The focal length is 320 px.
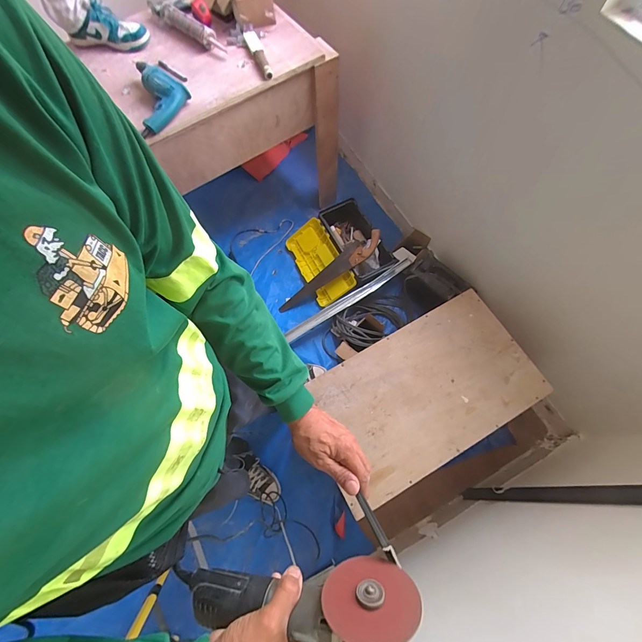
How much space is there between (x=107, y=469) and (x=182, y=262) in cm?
19.8

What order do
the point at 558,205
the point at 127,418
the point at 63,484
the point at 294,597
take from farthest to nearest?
the point at 558,205 → the point at 294,597 → the point at 127,418 → the point at 63,484

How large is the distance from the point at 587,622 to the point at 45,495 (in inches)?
30.87

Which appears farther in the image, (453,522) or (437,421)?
(453,522)

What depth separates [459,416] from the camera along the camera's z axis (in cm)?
90.4

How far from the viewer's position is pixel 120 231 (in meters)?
0.238

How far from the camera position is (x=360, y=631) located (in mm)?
313

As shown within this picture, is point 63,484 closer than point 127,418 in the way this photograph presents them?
Yes

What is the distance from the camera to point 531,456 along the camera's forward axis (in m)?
1.198

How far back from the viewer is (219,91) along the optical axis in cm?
99.4

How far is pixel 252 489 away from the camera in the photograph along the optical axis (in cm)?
120.5

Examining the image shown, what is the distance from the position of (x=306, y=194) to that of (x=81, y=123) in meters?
1.585

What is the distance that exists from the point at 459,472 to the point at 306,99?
1.485 m

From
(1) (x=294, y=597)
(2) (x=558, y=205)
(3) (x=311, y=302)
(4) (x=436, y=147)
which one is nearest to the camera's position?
(1) (x=294, y=597)

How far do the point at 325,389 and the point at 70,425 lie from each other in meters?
0.764

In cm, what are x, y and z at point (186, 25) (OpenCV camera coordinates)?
(-43.6, -95.8, 103.4)

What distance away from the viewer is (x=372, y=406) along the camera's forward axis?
92.8cm

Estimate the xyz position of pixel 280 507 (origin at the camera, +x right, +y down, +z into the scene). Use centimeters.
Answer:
(-14.6, 67.0, 114.9)

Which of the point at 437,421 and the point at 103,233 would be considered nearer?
the point at 103,233

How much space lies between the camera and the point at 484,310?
3.292ft

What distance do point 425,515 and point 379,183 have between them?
1436mm

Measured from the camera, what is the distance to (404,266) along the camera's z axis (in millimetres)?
1417

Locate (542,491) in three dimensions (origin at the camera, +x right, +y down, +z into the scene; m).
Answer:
(0.623, 0.480, 0.898)
